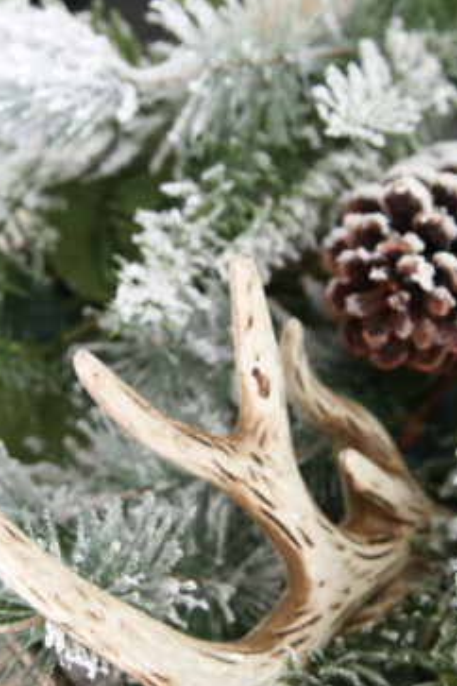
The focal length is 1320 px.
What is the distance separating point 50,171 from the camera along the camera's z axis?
0.37 m

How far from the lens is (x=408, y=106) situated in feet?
1.11

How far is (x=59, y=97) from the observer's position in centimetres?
34

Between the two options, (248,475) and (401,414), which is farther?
(401,414)

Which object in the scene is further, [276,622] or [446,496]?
[446,496]

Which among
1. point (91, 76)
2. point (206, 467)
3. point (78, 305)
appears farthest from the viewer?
point (78, 305)

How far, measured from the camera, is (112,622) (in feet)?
0.87

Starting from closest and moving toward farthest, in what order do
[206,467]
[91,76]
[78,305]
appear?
[206,467] < [91,76] < [78,305]

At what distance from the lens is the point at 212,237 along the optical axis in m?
0.34

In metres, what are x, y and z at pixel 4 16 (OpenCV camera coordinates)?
(-0.06, -0.08, 0.34)

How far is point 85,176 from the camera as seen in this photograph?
0.39 metres

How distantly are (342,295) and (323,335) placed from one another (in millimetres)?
60

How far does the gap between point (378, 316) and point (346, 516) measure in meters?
0.05

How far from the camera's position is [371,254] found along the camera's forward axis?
33 cm

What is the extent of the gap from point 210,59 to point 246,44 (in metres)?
0.01

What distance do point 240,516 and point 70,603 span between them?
103mm

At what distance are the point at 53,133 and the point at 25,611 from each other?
0.13 m

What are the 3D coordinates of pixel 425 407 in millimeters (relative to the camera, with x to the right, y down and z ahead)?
(56, 18, 382)

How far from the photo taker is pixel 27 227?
385 millimetres

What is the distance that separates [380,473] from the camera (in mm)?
319

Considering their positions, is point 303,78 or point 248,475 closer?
point 248,475

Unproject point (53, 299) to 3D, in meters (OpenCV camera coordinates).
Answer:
(-0.05, -0.01, 0.41)
